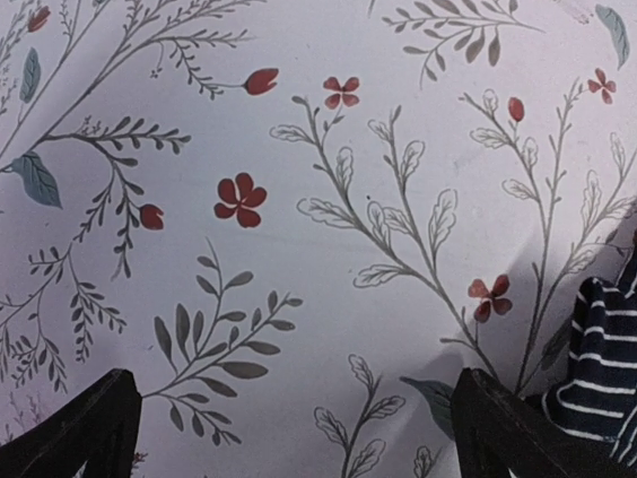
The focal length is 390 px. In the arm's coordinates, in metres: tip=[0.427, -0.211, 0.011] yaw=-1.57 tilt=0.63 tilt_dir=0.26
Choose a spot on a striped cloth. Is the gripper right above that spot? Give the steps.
Striped cloth: pixel (603, 358)
Where the gripper would land: (302, 385)
Offset right in the picture ≈ 0.086 m
Offset up in the picture ≈ 0.005 m
Picture right, in the arm's axes = (cos(yaw), sin(yaw)) = (cos(-1.57), sin(-1.57)) = (0.001, -1.000)
Picture up, in the arm's axes = (-sin(yaw), cos(yaw)) = (1.000, 0.001)
Move = offset right × picture right + offset up × picture up = 0.086 × (0.001, -1.000) + 0.005 × (1.000, 0.001) = (0.005, -0.086) m
Target = tip + move = (0.427, -0.211) + (0.005, -0.086) = (0.432, -0.297) m
Length of the move = √(0.005² + (-0.086)²) = 0.086 m
Lined up (within 0.02 m)? 0.086 ≥ 0.02, so no
